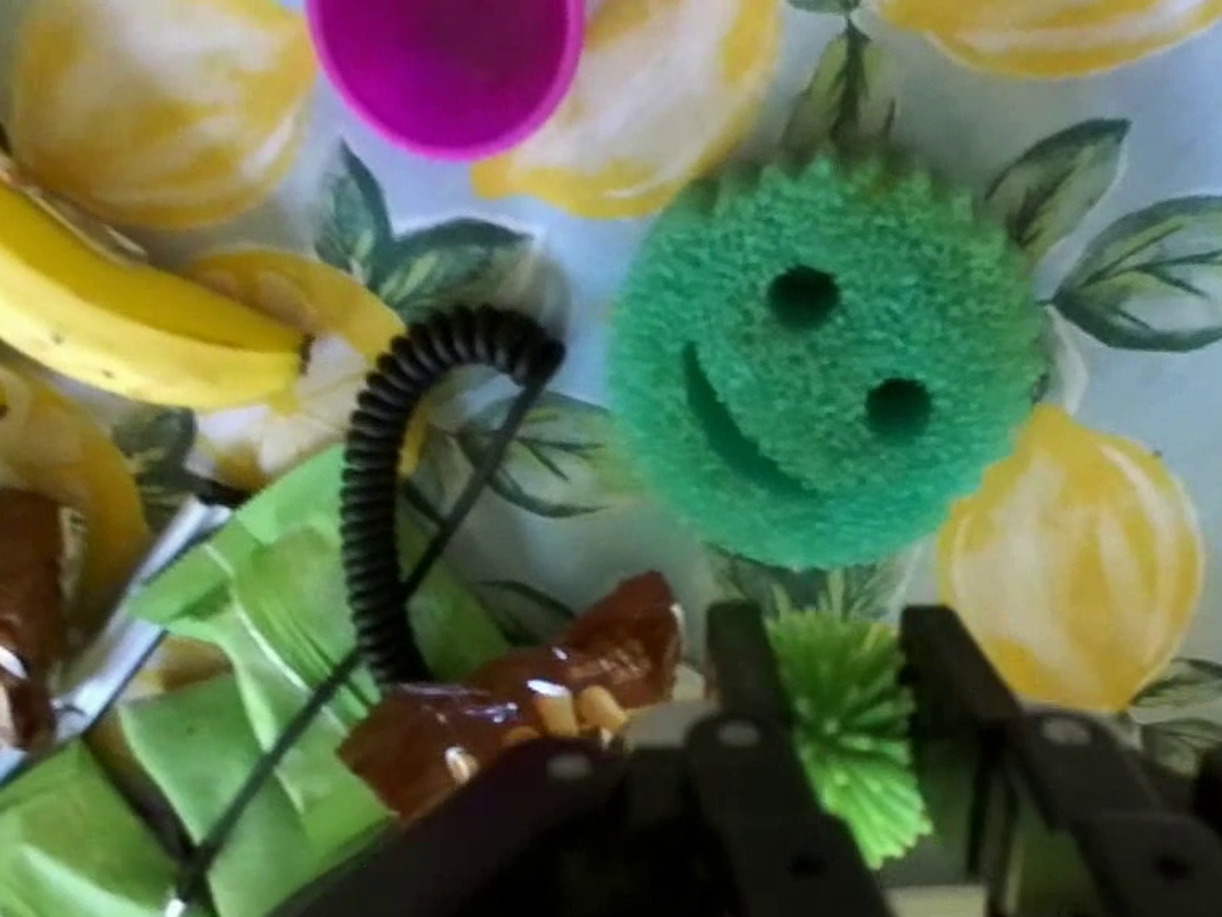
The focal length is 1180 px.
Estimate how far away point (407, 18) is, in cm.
26.7
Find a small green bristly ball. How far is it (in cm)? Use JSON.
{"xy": [853, 729], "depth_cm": 16.2}
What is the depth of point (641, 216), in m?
0.292
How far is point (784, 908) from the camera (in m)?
0.093
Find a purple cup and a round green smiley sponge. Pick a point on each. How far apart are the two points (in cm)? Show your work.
Purple cup: at (447, 48), depth ≈ 26.9 cm
Round green smiley sponge: at (824, 371), depth ≈ 26.6 cm
Gap in the image plane ≈ 11.3 cm
Depth gap = 26.9 - 26.6 = 0.3 cm
Distance = sqrt(gap in the image plane^2 + depth gap^2) = sqrt(11.3^2 + 0.3^2) = 11.3 cm
